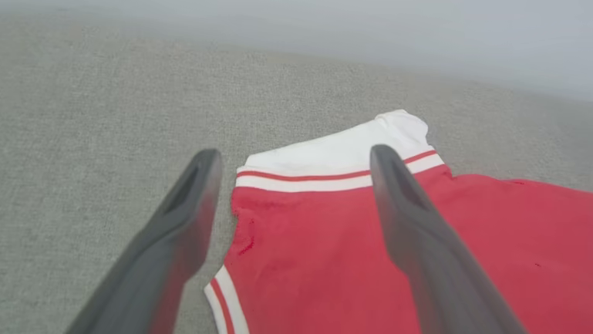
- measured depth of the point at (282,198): 26.4 cm
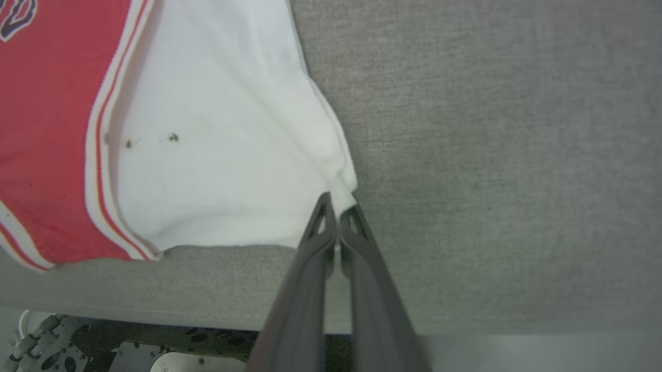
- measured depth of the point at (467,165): 10.9 cm
